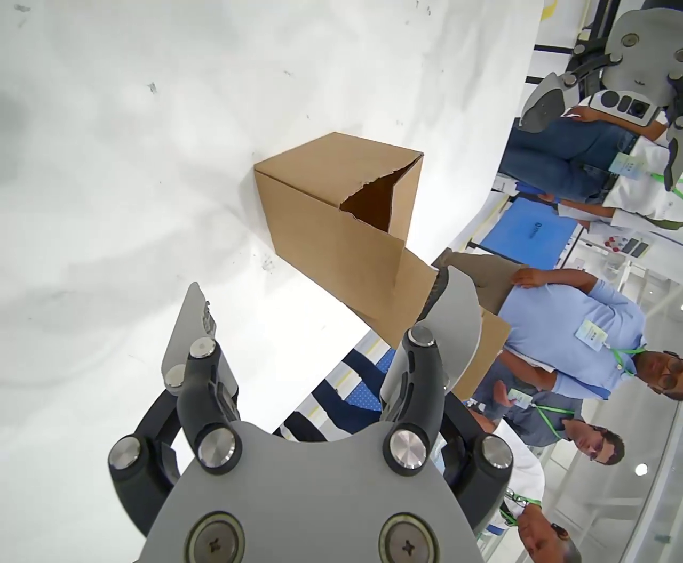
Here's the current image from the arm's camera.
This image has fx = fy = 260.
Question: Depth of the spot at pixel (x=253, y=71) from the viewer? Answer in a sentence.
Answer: The camera sees the spot at pixel (x=253, y=71) at a depth of 14.5 cm.

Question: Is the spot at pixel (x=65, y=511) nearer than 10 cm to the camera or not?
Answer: no

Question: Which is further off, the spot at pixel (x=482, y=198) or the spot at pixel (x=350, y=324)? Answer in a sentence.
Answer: Of the spot at pixel (x=482, y=198) and the spot at pixel (x=350, y=324), the one sitting further away is the spot at pixel (x=482, y=198).

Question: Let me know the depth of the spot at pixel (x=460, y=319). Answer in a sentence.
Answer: The picture puts the spot at pixel (x=460, y=319) at a depth of 9.2 cm.

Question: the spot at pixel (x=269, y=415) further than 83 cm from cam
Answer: no

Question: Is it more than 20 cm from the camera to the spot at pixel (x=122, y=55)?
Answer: no

